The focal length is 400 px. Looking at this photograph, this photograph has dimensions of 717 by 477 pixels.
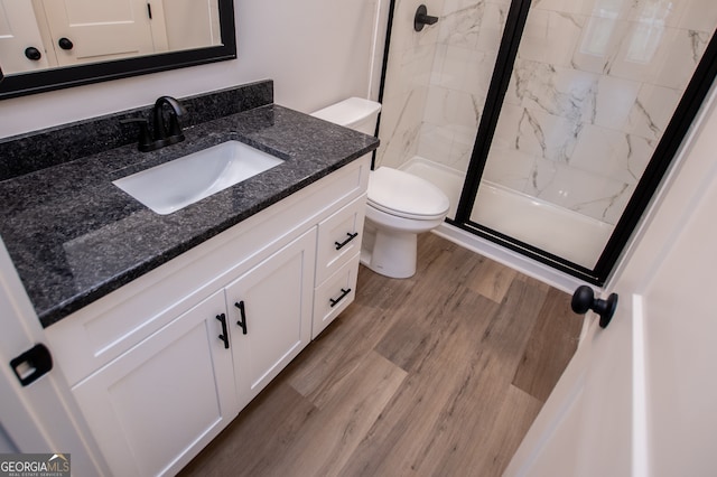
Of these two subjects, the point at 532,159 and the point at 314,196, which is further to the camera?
the point at 532,159

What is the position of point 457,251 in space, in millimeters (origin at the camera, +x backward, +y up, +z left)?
(-2412, -78, -598)

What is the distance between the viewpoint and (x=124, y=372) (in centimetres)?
87

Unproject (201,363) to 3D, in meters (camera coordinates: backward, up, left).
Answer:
(-1.08, -0.34, 0.42)

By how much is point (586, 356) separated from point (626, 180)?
199 cm

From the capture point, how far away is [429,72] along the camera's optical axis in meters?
2.72

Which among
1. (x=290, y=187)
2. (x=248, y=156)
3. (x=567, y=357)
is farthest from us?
(x=567, y=357)

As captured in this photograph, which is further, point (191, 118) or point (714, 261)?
point (191, 118)

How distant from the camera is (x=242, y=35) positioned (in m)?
1.39

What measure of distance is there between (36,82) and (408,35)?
1844 millimetres

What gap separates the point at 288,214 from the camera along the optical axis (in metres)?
1.16

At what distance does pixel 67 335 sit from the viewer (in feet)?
2.37

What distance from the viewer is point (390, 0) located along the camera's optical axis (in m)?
2.01

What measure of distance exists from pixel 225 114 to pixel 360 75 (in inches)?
34.1

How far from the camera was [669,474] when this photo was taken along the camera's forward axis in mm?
351

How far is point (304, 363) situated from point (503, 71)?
175 cm

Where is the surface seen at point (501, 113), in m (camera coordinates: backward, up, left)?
(-2.56, 0.80, -0.92)

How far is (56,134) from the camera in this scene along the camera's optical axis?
1044 millimetres

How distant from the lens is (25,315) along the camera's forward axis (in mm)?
520

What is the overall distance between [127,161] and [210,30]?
512 millimetres

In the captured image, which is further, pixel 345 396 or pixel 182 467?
pixel 345 396

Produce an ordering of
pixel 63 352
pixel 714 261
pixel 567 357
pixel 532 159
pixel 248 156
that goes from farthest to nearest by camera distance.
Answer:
pixel 532 159 → pixel 567 357 → pixel 248 156 → pixel 63 352 → pixel 714 261

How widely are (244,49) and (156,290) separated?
0.97 meters
